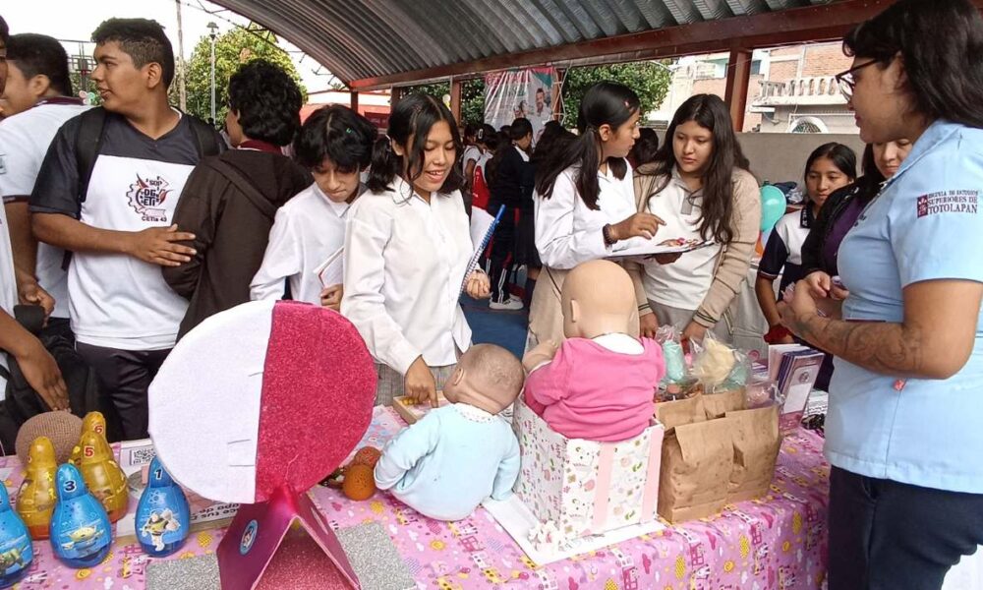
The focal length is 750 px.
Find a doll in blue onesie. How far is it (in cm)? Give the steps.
Location: (458, 441)
Opposite edges: (417, 509), (511, 354)
Size in pixels = √((511 − 417)² + (509 − 354)²) = 181 px
True size ≈ 32.3 cm
Distance from the camera = focal length × true size / size in pixels = 750 × 32.3 / 181 = 133.8 cm
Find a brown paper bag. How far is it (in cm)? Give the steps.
Location: (695, 469)
Opposite edges: (679, 521), (711, 420)
Size in pixels = √((711 − 679)² + (521 − 420)²) = 106 px
True size ≈ 19.7 cm
Distance from the camera = focal length × true size / size in pixels = 750 × 19.7 / 106 = 139.4 cm
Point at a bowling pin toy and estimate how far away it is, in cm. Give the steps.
Location: (78, 522)
Opposite edges: (67, 464), (86, 566)
Size in pixels = √((86 − 67)² + (566 − 464)²) = 104 px
True size ≈ 15.7 cm
Distance from the camera = focal length × true size / size in pixels = 750 × 15.7 / 104 = 113.2 cm
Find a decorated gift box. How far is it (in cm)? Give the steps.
Location: (587, 477)
Opposite edges: (522, 461), (658, 495)
Size in pixels = √((658 − 522)² + (495 − 461)²) = 140 px
True size ≈ 24.6 cm
Distance from the camera = focal length × true size / size in pixels = 750 × 24.6 / 140 = 131.8 cm
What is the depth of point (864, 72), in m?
1.200
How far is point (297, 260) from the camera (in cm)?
188.4
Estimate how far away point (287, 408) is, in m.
1.085
